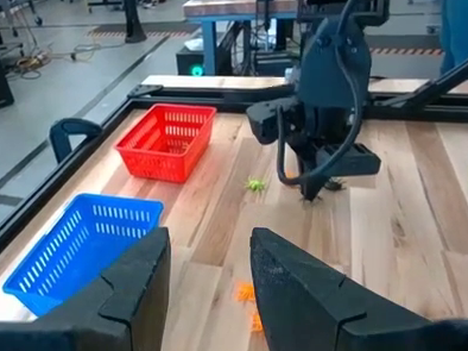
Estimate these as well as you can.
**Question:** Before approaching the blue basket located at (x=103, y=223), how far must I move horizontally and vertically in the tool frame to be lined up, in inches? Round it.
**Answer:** 4 inches to the left, 6 inches down

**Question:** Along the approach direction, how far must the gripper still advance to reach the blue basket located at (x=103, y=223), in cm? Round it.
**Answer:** 33 centimeters

